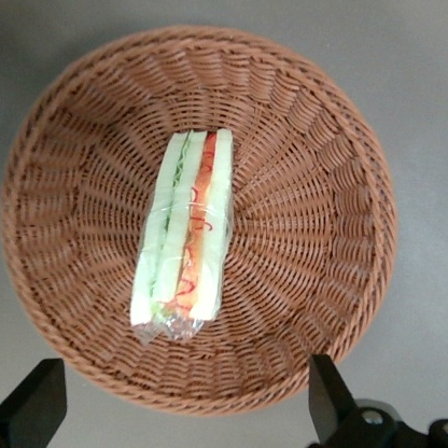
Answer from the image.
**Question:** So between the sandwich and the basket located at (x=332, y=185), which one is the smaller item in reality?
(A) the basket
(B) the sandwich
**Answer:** (B)

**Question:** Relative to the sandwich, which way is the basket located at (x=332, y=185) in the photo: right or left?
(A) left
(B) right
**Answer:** (B)

